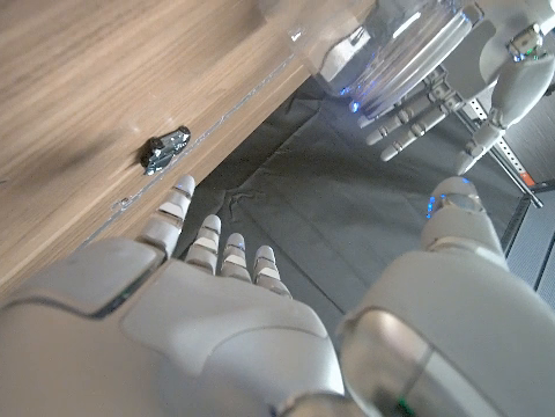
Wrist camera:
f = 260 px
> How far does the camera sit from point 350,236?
~89.2 cm
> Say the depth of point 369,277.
~87.7 cm
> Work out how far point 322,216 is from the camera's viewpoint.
~87.4 cm
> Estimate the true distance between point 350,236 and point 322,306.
~23.6 cm
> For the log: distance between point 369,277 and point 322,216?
~24.0 cm
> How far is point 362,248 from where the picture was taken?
~89.5 cm
